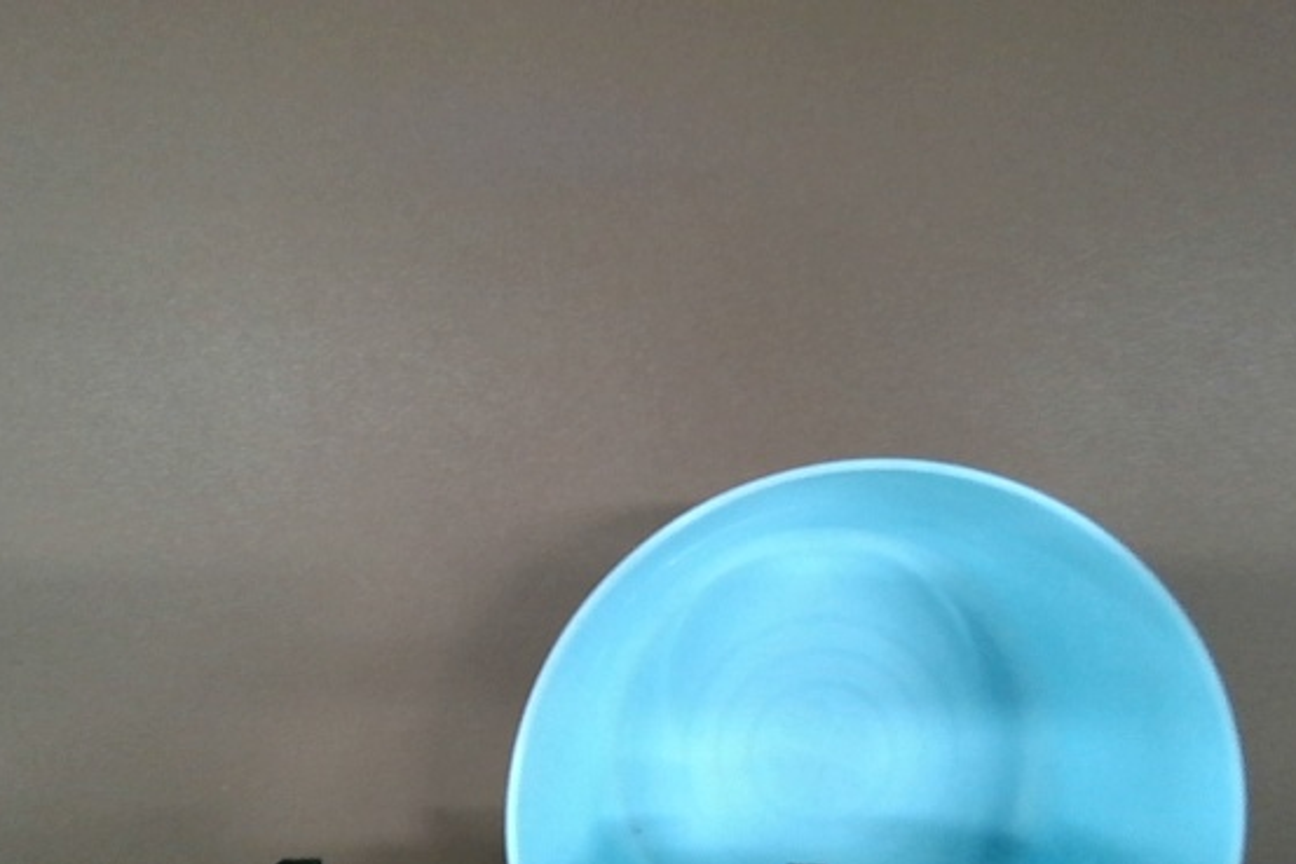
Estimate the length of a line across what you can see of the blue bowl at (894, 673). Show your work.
Real span ~ 12.2 cm
Edge pixels: (509, 851), (1224, 698)
Span in pixels = sqrt((1224 - 509)**2 + (851 - 698)**2) = 731 px
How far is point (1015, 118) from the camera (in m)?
0.185
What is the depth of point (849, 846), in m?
0.191
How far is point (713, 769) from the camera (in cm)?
19.1
